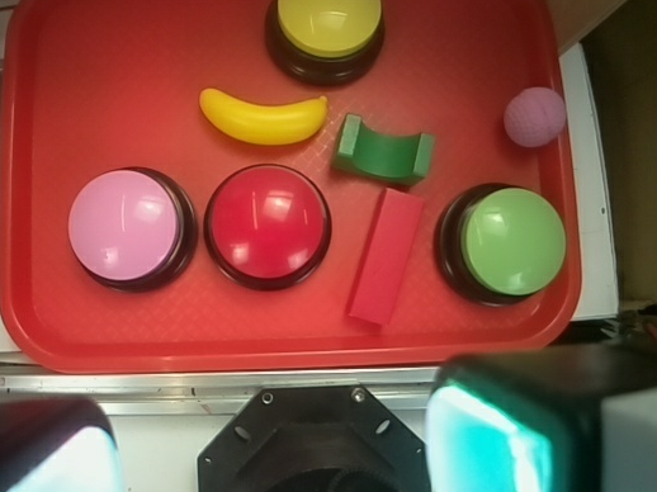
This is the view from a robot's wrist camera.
Q: Seen from the camera, which is farther off, pixel (x=100, y=202) or pixel (x=218, y=90)? Reply in plain English.
A: Pixel (x=218, y=90), I'd say.
Q: Could you estimate how far the green arch block at pixel (x=384, y=150) is from the camera in mm? Reply in plain English.
A: Depth: 301mm.
Q: What's the distance to pixel (x=91, y=197) from the camera position in mm? Reply in plain English.
A: Roughly 265mm.
Q: What is the depth value of the green button at pixel (x=514, y=242) in mm? Reply in plain English.
A: Close to 285mm.
